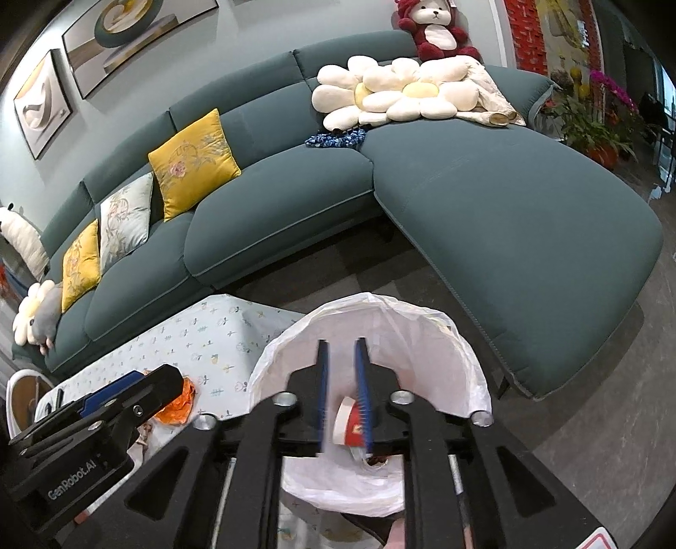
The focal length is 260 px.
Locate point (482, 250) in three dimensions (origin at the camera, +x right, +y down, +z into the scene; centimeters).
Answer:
(26.1, -6.1, 42.8)

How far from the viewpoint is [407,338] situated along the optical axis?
13.11 inches

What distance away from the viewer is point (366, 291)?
947 mm

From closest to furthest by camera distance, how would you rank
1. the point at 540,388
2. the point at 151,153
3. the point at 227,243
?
the point at 540,388
the point at 227,243
the point at 151,153

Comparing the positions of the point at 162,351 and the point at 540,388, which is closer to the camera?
the point at 540,388

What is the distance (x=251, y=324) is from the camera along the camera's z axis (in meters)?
0.415

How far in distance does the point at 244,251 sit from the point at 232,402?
0.579 m

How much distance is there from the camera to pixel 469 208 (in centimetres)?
48.6

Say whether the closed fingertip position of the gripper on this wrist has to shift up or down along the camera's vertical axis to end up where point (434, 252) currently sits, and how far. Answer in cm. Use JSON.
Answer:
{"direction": "up", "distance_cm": 10.3}

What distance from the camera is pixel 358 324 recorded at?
345 mm

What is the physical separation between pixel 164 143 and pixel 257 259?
937 mm

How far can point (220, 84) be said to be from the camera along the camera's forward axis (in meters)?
0.930

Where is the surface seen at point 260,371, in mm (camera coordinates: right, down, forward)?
(-92, 102, 284)

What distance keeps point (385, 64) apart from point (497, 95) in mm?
616

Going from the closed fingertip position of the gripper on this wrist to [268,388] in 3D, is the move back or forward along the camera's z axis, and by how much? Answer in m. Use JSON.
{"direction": "forward", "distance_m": 0.157}

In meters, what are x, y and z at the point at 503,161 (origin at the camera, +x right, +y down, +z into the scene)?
(0.435, -0.326, 0.542)

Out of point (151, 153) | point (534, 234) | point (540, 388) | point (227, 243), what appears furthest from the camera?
point (151, 153)

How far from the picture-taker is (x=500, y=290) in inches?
15.15

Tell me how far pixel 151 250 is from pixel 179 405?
2.656 ft

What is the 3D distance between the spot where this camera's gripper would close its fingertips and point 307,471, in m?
0.215

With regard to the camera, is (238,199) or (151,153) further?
(151,153)

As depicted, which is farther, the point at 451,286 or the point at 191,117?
the point at 191,117

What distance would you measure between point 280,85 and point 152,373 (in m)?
1.410

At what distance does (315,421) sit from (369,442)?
0.018 meters

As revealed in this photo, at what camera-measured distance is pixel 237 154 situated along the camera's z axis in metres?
1.043

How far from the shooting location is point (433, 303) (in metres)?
0.840

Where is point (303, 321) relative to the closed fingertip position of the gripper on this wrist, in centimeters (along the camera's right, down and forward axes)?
(-4.6, 1.0, 19.5)
